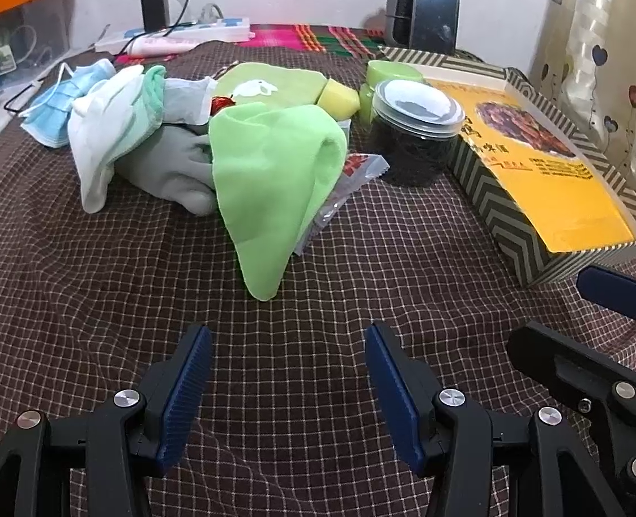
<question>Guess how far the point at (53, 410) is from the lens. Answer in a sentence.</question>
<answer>The point at (53, 410) appears at a camera distance of 12.3 cm.</answer>
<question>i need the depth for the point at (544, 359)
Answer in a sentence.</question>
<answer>Seen from the camera, the point at (544, 359) lies at a depth of 9.6 cm.</answer>
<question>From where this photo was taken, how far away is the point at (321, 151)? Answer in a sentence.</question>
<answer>Seen from the camera, the point at (321, 151) lies at a depth of 17.4 cm.</answer>
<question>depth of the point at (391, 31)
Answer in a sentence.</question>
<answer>The point at (391, 31) sits 47.4 cm from the camera.</answer>
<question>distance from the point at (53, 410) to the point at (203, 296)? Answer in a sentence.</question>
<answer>In the real scene, the point at (53, 410) and the point at (203, 296) are separated by 10.4 cm, point to point.</answer>
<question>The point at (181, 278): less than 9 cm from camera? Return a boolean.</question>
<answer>False</answer>
